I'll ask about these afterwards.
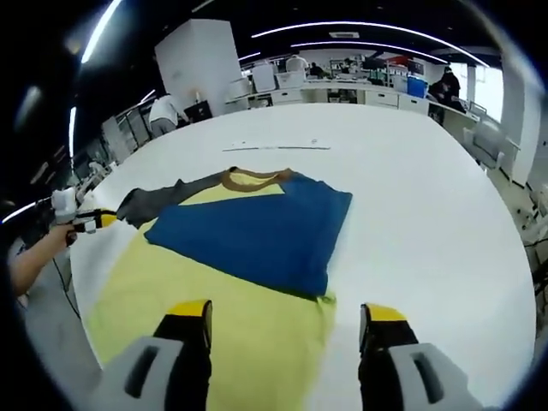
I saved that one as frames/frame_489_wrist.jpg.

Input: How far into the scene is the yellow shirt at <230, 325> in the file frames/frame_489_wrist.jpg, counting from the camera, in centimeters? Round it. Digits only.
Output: 14
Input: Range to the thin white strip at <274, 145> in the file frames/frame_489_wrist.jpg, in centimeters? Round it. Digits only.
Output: 41
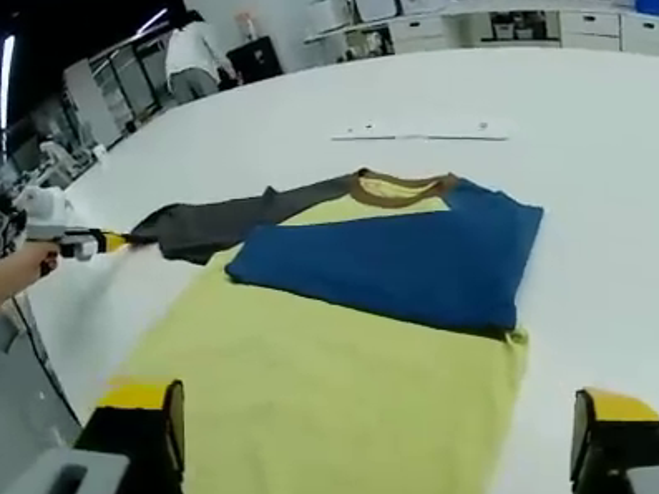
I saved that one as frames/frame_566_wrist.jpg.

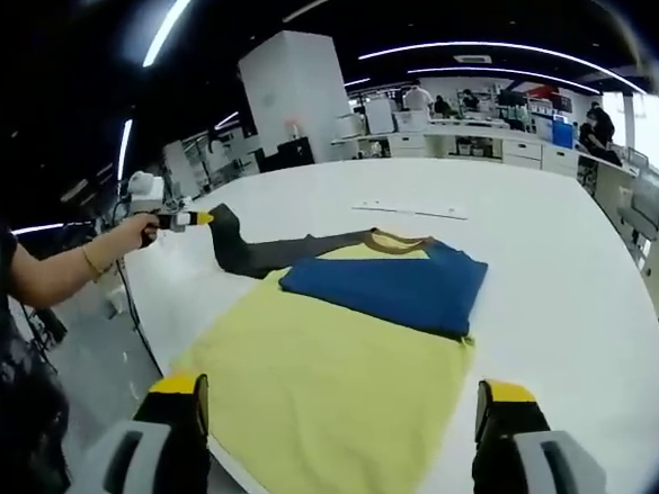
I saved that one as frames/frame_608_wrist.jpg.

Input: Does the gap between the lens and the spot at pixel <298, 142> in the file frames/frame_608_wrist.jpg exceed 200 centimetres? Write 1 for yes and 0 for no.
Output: 1
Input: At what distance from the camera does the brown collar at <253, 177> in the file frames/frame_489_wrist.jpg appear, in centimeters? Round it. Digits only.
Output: 31
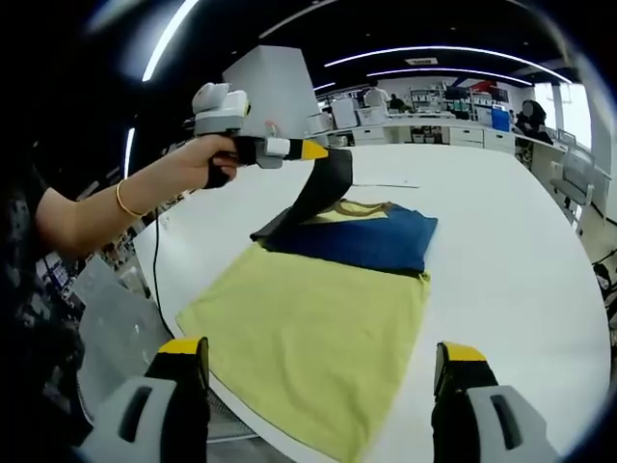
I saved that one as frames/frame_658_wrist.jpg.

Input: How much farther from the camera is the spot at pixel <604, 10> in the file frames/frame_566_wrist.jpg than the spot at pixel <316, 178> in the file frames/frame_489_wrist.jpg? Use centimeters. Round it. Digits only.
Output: 95
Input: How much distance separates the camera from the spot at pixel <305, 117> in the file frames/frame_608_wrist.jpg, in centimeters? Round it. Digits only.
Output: 264
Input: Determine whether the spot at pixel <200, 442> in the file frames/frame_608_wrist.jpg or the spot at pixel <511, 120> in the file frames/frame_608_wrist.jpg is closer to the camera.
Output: spot at pixel <200, 442> in the file frames/frame_608_wrist.jpg
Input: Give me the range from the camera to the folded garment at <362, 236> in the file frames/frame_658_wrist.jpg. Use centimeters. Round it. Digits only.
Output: 35
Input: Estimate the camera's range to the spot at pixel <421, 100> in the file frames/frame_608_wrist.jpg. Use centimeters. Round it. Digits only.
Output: 362
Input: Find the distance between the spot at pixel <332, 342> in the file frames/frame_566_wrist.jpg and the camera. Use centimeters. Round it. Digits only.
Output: 27
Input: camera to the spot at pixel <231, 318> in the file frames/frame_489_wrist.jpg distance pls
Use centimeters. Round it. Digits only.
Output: 15
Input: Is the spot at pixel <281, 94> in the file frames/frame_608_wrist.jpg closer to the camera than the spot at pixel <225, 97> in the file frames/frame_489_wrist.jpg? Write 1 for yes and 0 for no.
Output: 0
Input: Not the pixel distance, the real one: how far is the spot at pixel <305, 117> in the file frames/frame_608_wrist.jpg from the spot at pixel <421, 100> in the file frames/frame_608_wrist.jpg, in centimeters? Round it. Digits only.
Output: 249
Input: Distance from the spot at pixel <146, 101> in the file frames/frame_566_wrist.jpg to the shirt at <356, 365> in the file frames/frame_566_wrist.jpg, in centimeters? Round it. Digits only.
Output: 671
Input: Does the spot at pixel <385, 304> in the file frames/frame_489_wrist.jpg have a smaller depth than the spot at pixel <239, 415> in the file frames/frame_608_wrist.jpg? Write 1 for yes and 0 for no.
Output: 1
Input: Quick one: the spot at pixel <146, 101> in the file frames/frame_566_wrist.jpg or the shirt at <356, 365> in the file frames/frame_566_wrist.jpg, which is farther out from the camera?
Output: spot at pixel <146, 101> in the file frames/frame_566_wrist.jpg
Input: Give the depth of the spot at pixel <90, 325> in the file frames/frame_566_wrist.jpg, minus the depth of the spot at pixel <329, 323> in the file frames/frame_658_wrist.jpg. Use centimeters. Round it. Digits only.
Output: 18
